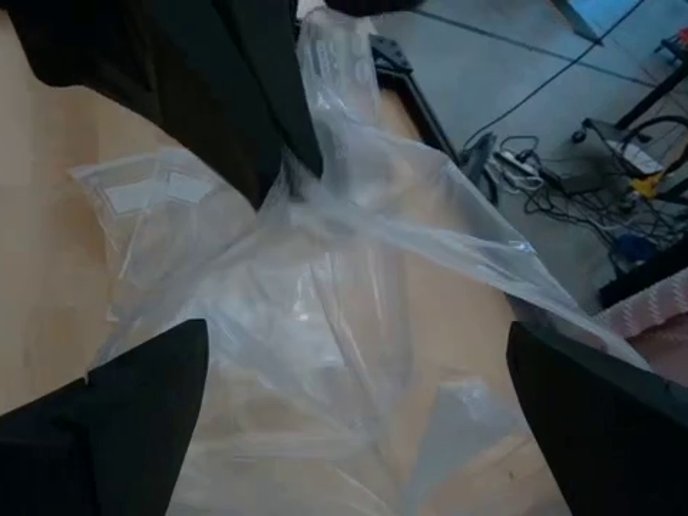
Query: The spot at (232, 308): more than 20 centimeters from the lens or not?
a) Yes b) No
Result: a) Yes
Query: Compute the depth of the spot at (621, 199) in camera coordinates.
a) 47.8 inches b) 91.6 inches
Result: b) 91.6 inches
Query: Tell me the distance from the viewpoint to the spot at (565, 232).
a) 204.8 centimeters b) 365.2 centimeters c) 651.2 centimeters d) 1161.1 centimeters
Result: a) 204.8 centimeters
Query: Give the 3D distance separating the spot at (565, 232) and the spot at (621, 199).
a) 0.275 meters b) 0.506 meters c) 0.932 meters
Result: b) 0.506 meters
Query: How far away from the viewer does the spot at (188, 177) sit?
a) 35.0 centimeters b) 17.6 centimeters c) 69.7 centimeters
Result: a) 35.0 centimeters
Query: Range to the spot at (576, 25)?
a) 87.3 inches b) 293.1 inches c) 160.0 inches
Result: c) 160.0 inches
